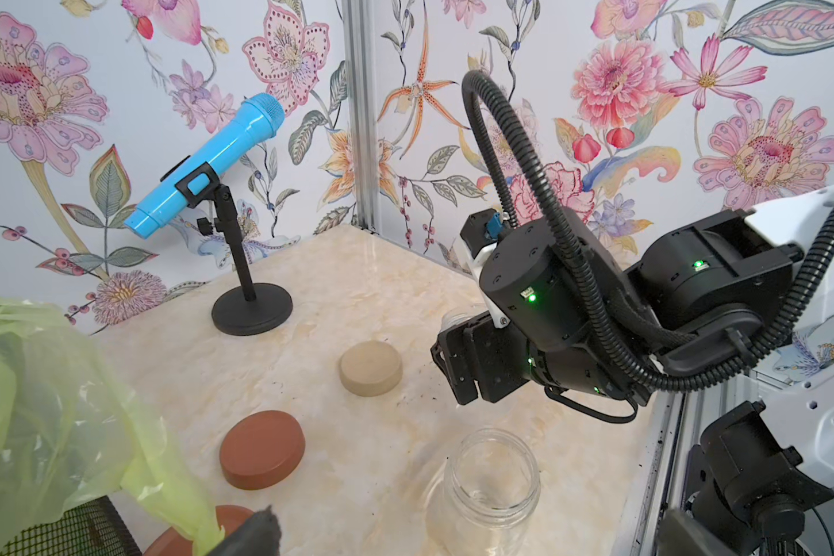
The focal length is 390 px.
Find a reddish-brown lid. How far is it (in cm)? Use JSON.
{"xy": [262, 451], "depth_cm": 41.3}
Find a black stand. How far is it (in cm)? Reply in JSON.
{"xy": [250, 310], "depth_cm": 58.6}
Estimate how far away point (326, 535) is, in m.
0.374
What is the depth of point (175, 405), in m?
0.465
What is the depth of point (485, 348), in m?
0.319
